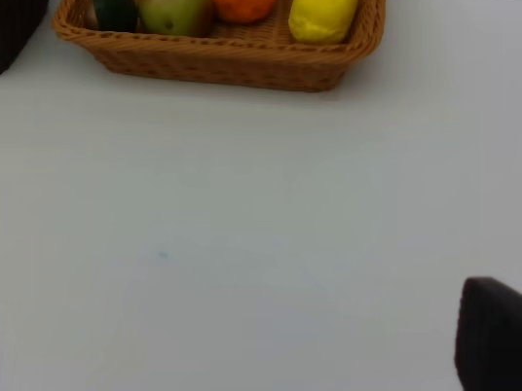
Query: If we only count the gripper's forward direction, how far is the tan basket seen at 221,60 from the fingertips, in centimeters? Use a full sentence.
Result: The fingertips would draw level with the tan basket seen at 221,60 after a forward move of 41.6 centimeters.
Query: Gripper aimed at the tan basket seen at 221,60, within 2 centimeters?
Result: No
